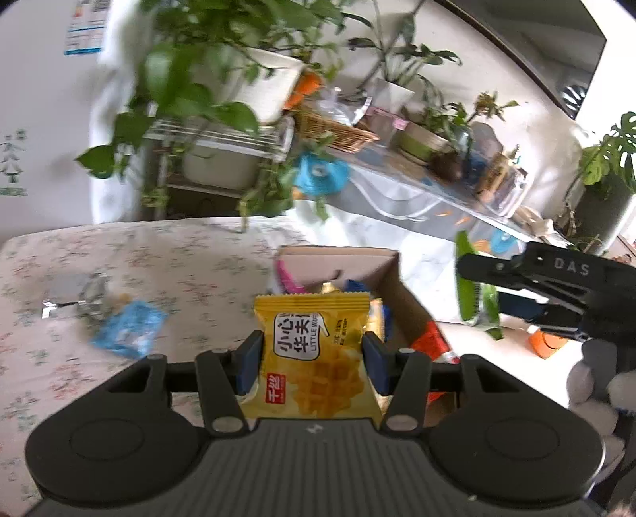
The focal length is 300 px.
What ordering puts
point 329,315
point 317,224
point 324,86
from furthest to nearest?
point 317,224
point 324,86
point 329,315

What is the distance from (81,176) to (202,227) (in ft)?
0.761

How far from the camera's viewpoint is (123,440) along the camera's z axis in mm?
47

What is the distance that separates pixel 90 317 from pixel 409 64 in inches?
35.17

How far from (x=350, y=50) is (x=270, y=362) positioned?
83.1 centimetres

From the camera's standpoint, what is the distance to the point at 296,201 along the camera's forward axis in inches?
22.67

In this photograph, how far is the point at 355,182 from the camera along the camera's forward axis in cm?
56.5

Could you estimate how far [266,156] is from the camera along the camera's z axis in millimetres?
415

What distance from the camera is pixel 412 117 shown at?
759 millimetres

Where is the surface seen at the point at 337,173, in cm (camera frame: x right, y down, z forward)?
(4.3, -17.8, 54.6)

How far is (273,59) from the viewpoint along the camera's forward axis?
34.6cm

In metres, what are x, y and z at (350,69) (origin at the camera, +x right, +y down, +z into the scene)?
(0.101, -0.553, 0.693)

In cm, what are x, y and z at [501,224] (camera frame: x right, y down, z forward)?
(52.0, -11.7, 69.9)

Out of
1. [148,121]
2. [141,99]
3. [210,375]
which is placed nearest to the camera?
[210,375]

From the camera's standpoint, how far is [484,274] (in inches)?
6.55

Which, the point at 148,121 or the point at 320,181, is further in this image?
the point at 320,181

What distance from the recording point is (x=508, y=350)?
96.9 cm

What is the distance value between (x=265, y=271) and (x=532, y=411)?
0.411 m

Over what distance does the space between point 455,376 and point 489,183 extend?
2.795ft

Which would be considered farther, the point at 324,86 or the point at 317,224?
the point at 317,224

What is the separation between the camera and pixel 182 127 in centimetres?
36.4

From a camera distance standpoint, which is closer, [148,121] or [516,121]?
[148,121]

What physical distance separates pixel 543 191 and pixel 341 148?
3.609ft
